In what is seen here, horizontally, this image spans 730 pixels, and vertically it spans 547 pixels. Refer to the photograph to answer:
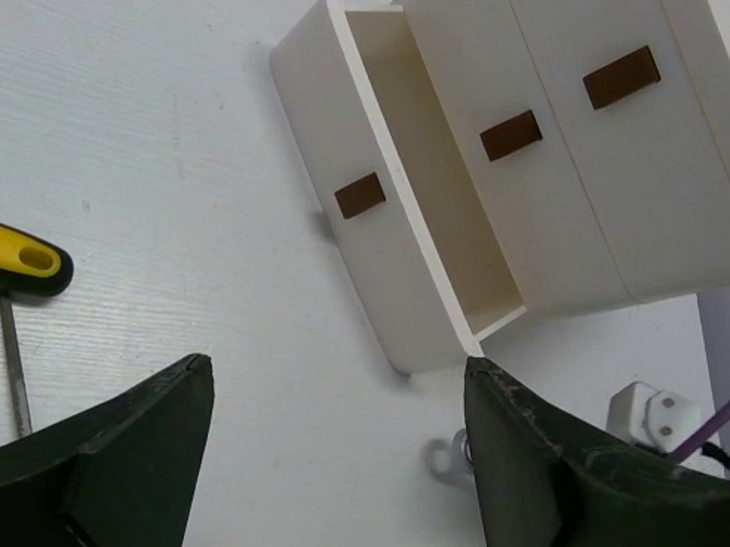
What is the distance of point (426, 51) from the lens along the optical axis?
0.417 metres

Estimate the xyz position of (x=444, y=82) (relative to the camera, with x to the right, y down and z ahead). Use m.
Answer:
(0.055, -0.132, 0.411)

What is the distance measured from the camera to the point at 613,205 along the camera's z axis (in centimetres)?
36.0

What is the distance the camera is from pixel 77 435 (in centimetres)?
8.9

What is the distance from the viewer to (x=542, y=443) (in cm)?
8.6

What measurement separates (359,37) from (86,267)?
0.808 ft

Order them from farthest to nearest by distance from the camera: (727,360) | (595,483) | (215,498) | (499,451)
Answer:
(727,360), (215,498), (499,451), (595,483)

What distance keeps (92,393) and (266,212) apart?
0.162 m

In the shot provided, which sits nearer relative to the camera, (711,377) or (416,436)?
(416,436)

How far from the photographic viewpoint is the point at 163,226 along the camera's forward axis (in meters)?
0.352

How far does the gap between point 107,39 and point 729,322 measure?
2.739ft

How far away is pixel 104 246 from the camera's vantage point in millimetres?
327

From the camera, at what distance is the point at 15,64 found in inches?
12.72

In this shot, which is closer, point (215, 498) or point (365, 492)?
point (215, 498)

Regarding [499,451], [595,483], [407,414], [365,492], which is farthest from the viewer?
[407,414]

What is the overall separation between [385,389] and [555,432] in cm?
34.0

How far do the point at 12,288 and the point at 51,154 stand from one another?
8.4 centimetres

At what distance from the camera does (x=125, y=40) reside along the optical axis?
1.205 ft

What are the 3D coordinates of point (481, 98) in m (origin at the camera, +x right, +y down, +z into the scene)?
(0.078, -0.116, 0.396)

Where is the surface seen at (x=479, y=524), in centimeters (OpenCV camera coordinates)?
(9.1, 19.8, 44.9)

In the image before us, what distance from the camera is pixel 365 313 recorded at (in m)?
0.434

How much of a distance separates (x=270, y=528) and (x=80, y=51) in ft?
1.011
